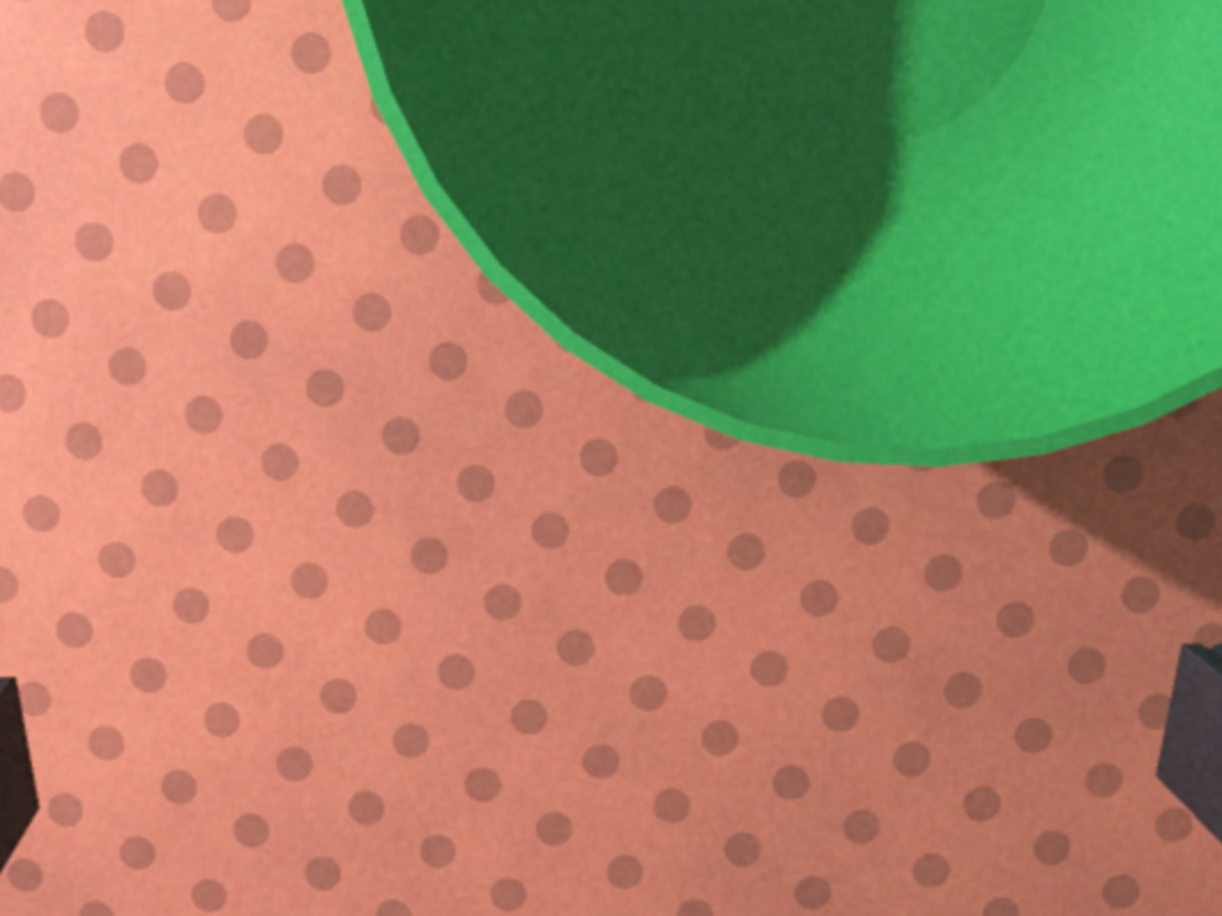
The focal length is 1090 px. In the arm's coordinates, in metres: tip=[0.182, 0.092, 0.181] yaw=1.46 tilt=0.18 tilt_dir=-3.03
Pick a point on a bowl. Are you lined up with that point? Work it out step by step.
Bowl: pixel (829, 146)
Where the gripper would land: (560, 478)
Error right in the image: about 0.054 m
Error up in the image: about 0.067 m
Image right, in the arm's axes = (cos(yaw), sin(yaw)) = (cos(1.46), sin(1.46)) = (0.111, 0.994)
Image up, in the arm's axes = (-sin(yaw), cos(yaw)) = (-0.994, 0.111)
Move = error right * image right + error up * image up = 0.054 * (0.111, 0.994) + 0.067 * (-0.994, 0.111) = (-0.061, 0.061) m
Goal = tip + move = (0.182, 0.092) + (-0.061, 0.061) = (0.121, 0.153) m
Distance to move = sqrt((-0.061)^2 + 0.061^2) = 0.086 m
Lined up (within 0.02 m)? 0.086 >= 0.02, so no
